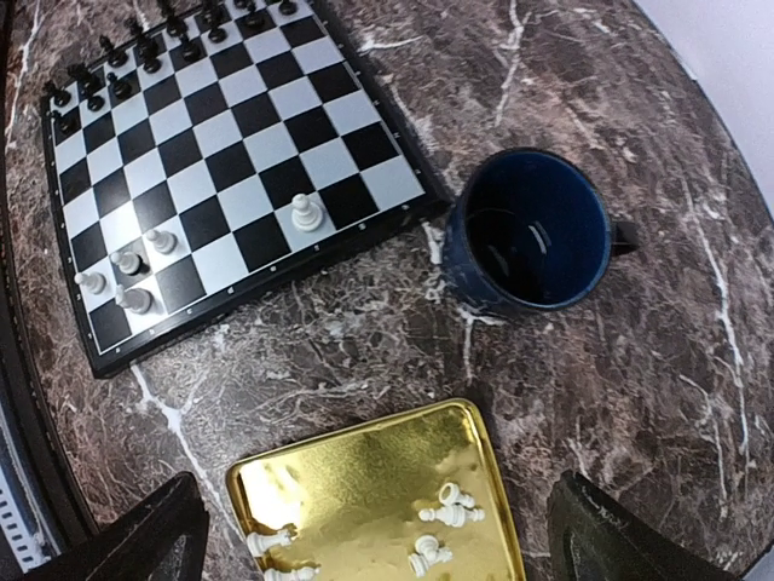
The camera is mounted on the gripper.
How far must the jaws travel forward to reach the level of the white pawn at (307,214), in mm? 182 millimeters or so.
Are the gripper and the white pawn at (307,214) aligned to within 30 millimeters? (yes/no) No.
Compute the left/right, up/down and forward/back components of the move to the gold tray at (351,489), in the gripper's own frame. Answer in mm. Move the gripper 17 millimeters left, 140 millimeters down and 110 millimeters forward.
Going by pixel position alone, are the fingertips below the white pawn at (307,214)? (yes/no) Yes.
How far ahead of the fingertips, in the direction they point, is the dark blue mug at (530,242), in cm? I'd say 20.0 centimeters.
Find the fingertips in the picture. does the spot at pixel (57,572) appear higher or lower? In the picture, the spot at pixel (57,572) appears lower than the fingertips.
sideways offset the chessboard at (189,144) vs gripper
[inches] 5.5 inches left or so.
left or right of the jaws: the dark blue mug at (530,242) Going by the photo, right.
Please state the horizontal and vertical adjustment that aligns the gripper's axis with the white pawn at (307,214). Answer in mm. Shift 43 millimeters left and 22 millimeters up.
